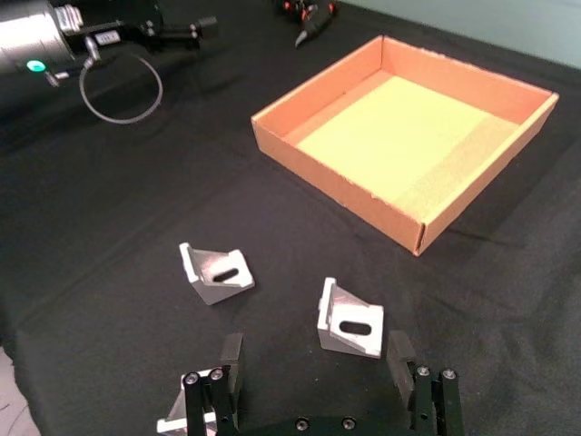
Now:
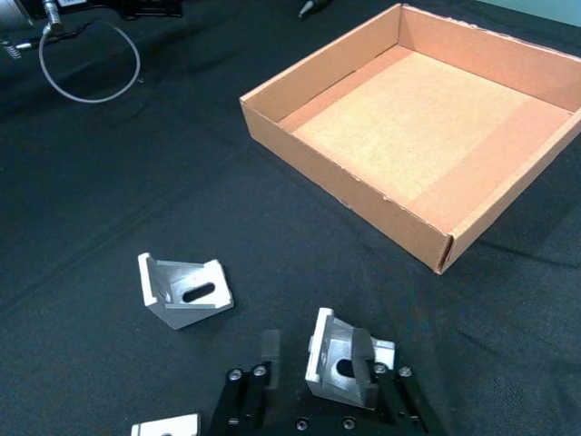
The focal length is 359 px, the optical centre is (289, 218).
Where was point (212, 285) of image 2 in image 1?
[236, 270]
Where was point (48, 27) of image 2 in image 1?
[90, 62]
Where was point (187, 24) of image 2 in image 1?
[195, 51]
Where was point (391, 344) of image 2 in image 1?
[380, 308]
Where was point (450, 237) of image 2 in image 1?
[423, 224]
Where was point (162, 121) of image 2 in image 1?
[181, 137]
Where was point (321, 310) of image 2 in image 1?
[327, 279]
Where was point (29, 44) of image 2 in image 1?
[67, 74]
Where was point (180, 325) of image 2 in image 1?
[213, 301]
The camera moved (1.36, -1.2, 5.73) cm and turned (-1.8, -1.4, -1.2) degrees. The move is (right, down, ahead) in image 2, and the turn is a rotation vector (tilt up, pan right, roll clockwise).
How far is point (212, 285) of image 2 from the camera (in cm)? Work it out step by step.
Match in image 1: (236, 270)
Lens distortion: small
Without the rotation = (236, 270) rotated by (1.8, 1.4, 1.2) degrees = (244, 257)
Parallax in x = 244 - 212 = 32 px
Pixels from centre = 244 - 289 = -45 px
Depth = (focal length × move right - pixels from centre × move ahead) / parallax = (359 × 1.36 - (-45) × 5.73) / 32 = (488.24 - (-257.85)) / 32 = 746.09 / 32 = 23.3 cm
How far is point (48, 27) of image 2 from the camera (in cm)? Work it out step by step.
Match in image 1: (90, 62)
Lens distortion: small
Without the rotation = (90, 62) rotated by (1.8, 1.4, 1.2) degrees = (102, 46)
Parallax in x = 102 - 48 = 54 px
Pixels from centre = 102 - 289 = -187 px
Depth = (focal length × move right - pixels from centre × move ahead) / parallax = (359 × 1.36 - (-187) × 5.73) / 54 = (488.24 - (-1071.51)) / 54 = 1559.75 / 54 = 28.9 cm
